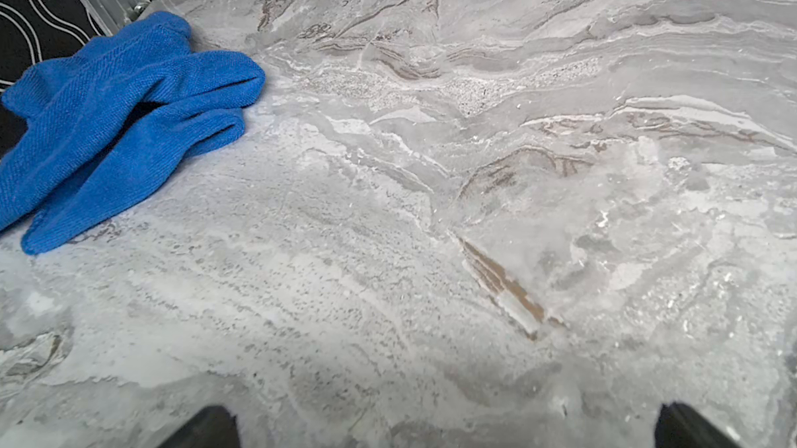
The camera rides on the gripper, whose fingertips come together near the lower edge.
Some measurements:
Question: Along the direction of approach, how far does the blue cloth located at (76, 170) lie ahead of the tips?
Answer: 6.0 inches in the pointing direction.

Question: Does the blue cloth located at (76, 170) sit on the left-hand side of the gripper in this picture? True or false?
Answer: true

